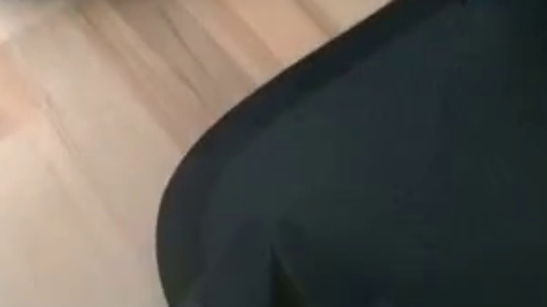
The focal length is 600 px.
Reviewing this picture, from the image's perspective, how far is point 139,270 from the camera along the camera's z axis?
12.3 cm

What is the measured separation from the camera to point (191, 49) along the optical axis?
146 millimetres

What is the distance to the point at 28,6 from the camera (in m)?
0.151

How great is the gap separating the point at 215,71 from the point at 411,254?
6.1 cm

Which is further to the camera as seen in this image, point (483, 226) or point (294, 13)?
point (294, 13)

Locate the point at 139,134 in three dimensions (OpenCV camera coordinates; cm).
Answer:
(-3.1, -0.5, 13.6)

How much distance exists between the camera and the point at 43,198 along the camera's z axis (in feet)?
0.422

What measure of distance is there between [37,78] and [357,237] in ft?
0.276

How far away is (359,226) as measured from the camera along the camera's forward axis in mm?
126

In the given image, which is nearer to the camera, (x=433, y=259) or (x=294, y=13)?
(x=433, y=259)

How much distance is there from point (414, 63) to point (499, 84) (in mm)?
19

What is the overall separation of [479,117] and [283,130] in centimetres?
4.3

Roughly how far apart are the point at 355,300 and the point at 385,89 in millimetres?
74

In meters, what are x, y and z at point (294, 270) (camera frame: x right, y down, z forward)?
(0.003, 0.016, 0.084)

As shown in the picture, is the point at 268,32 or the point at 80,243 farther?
the point at 268,32

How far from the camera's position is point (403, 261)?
4.87 inches

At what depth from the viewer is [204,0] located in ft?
0.500

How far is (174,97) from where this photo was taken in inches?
5.52

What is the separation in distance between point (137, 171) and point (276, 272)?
5.8cm

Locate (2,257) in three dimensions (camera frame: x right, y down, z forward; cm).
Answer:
(-5.7, 2.2, 12.3)

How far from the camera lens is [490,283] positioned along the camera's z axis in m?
0.123
